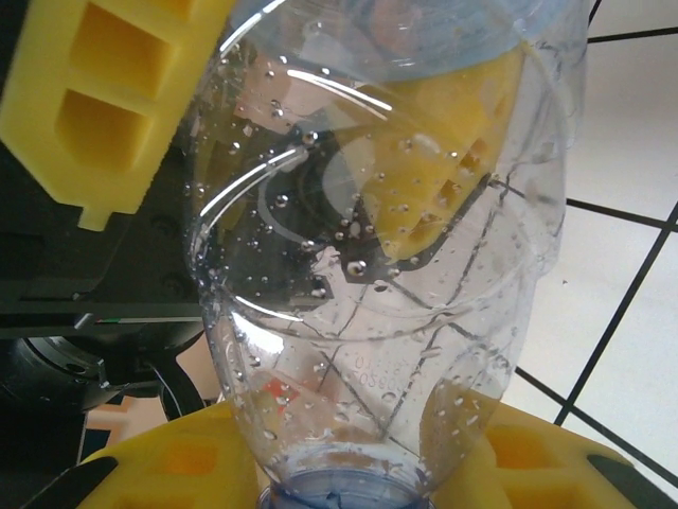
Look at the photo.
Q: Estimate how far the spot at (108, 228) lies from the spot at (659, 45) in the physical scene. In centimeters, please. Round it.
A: 28
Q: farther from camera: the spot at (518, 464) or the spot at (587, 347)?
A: spot at (587, 347)
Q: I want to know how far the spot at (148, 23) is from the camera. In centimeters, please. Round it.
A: 5
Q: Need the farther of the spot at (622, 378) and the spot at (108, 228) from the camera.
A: spot at (622, 378)
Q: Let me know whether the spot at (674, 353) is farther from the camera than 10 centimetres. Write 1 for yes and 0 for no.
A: 1
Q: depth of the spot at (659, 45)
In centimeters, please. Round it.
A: 22
